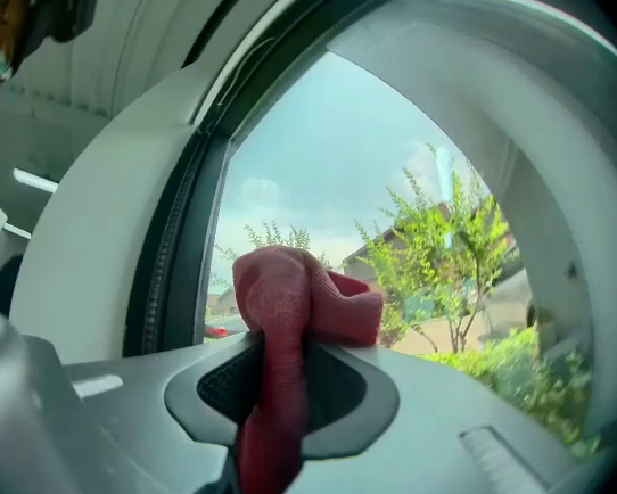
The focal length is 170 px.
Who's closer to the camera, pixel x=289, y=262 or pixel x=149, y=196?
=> pixel x=289, y=262
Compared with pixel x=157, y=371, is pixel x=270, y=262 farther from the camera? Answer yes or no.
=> yes
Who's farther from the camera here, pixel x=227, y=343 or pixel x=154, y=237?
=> pixel x=154, y=237
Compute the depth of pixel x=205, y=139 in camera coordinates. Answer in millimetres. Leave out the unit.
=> 429
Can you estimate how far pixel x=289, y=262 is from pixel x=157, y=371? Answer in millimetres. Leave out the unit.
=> 90
